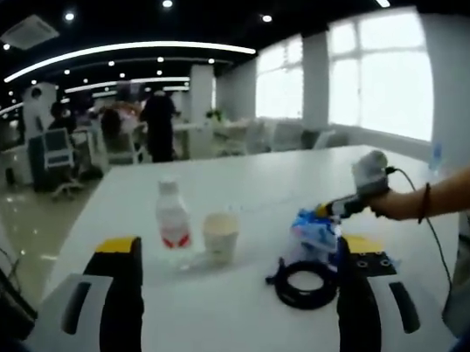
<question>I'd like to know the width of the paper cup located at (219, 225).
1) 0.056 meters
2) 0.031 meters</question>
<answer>1</answer>
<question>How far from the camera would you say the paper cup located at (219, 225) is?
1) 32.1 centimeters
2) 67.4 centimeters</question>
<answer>1</answer>
